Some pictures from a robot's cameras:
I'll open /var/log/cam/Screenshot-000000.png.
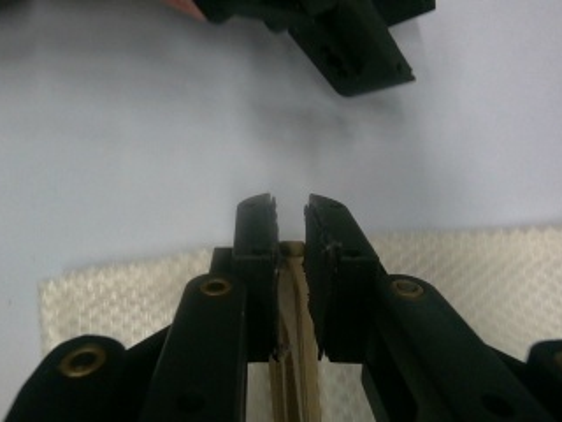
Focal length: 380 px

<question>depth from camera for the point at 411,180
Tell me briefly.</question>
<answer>The camera is 15.6 cm from the point at 411,180.</answer>
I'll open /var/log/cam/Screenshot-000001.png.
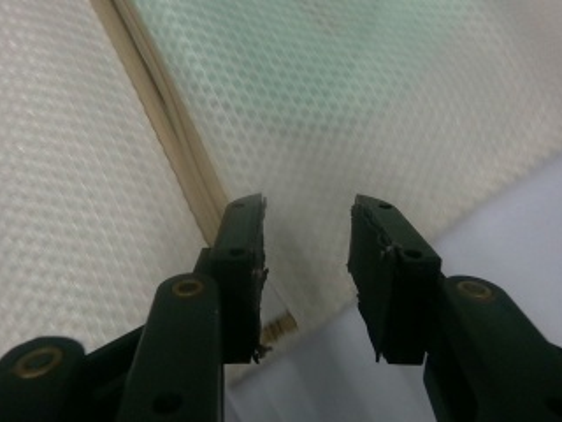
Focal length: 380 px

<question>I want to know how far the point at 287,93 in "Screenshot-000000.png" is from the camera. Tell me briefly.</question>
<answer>It's about 15.9 cm away.</answer>
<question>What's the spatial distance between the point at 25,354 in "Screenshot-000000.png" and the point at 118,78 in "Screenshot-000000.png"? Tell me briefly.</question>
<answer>About 11.0 cm, straight-line.</answer>
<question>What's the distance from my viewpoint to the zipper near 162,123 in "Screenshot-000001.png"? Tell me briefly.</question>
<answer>It's about 13.9 cm away.</answer>
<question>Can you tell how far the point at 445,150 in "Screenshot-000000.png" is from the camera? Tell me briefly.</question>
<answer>Estimated at 16.1 cm.</answer>
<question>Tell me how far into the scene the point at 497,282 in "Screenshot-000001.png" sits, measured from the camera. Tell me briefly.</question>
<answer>The point at 497,282 in "Screenshot-000001.png" sits about 14.4 cm away.</answer>
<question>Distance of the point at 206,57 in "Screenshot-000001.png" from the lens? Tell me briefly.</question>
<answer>Close to 14.4 cm.</answer>
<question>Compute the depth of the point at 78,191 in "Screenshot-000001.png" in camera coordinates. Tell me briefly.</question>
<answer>Close to 13.0 cm.</answer>
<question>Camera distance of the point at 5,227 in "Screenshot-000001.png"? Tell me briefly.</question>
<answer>Looks like 12.5 cm.</answer>
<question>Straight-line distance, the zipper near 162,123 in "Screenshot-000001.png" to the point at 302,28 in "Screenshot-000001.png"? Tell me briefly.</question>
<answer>Approximately 7.0 cm.</answer>
